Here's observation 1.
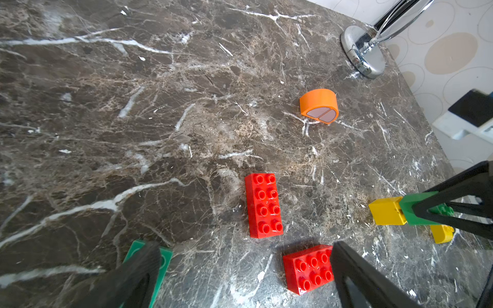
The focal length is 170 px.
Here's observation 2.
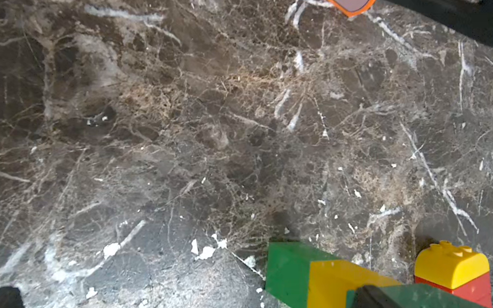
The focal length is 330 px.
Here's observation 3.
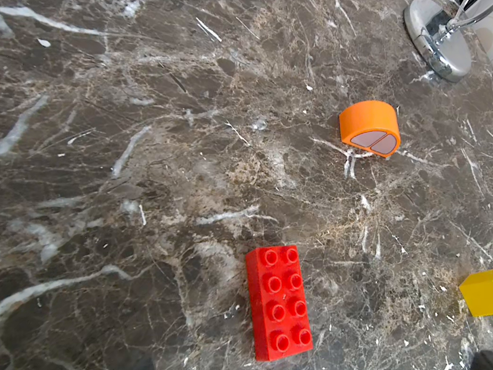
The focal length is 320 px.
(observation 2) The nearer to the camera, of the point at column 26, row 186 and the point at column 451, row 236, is the point at column 26, row 186.
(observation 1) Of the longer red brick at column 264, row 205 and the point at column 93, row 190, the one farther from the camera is the longer red brick at column 264, row 205.
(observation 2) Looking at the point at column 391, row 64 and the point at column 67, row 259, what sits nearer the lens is the point at column 67, row 259.
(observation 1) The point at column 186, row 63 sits 0.225 metres from the camera.
